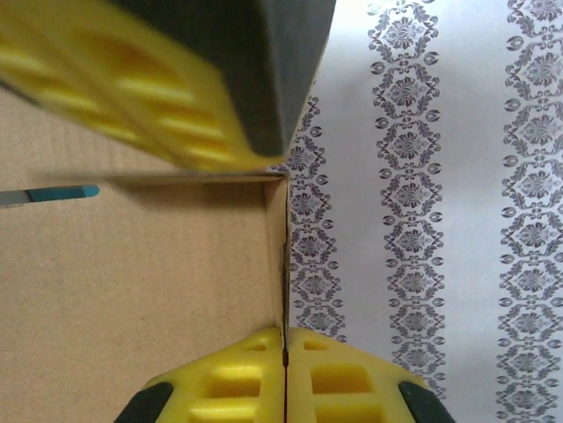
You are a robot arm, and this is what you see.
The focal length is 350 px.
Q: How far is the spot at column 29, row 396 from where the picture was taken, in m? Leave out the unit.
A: 0.120
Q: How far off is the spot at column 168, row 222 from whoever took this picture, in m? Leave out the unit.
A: 0.117
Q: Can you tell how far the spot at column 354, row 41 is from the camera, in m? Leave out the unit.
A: 0.379
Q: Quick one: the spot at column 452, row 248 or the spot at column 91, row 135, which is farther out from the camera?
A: spot at column 452, row 248
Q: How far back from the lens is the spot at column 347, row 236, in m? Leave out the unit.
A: 0.453
